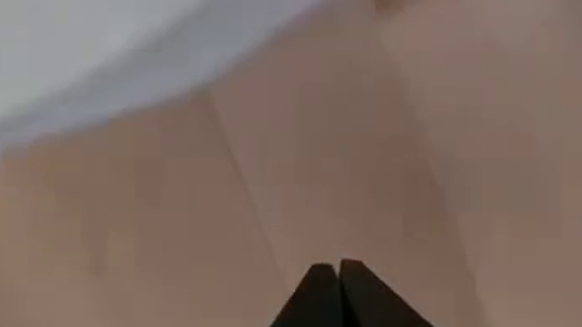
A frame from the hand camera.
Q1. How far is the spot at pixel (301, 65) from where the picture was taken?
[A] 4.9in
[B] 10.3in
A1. A

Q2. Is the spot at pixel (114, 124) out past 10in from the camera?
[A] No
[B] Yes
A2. A

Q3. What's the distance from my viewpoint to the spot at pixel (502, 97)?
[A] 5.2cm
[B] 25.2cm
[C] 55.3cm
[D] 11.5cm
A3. D

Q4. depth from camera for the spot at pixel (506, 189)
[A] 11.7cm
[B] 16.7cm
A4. A

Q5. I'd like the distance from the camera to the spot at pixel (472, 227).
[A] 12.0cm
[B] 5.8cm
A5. A

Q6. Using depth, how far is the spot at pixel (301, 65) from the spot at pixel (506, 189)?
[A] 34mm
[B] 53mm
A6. B

